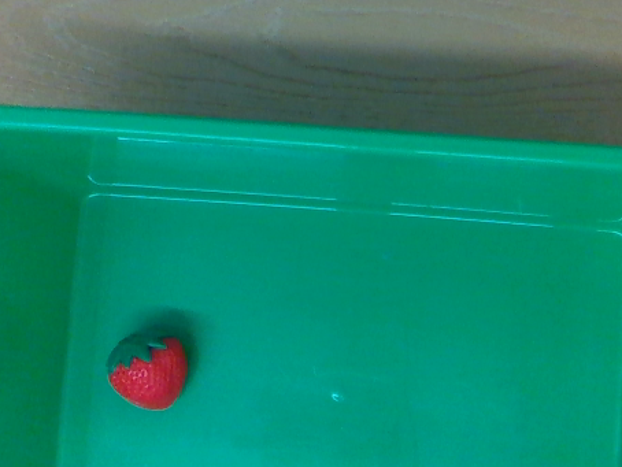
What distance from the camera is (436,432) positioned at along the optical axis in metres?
0.520

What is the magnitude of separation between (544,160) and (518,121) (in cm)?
14.3

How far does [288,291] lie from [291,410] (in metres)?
0.074

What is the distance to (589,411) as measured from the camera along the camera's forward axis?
517 mm

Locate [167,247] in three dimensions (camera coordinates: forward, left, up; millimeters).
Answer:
(529, 90, -9)

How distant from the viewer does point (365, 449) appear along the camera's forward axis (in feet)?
1.712

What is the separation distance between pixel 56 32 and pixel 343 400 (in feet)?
0.974

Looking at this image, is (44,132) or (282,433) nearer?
(44,132)

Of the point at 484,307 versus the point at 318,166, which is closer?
the point at 318,166

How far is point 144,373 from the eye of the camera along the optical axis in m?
0.486

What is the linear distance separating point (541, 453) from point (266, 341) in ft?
0.596

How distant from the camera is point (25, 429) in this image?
1.611 feet

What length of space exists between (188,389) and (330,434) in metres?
0.093

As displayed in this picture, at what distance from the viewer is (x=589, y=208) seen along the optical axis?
48.5 cm

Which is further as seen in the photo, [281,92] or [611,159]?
[281,92]

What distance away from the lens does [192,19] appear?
0.535 m

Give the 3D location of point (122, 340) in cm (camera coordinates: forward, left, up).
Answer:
(50.2, 11.2, -6.4)

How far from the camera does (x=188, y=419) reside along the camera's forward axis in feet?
1.727

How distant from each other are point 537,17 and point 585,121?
72 millimetres

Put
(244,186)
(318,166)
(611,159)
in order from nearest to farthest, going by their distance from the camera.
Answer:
(611,159), (318,166), (244,186)

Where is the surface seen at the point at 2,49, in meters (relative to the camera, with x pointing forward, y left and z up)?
(0.540, 0.198, 0.118)

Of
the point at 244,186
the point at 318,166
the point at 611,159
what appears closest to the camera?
the point at 611,159

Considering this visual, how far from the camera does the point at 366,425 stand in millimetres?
522
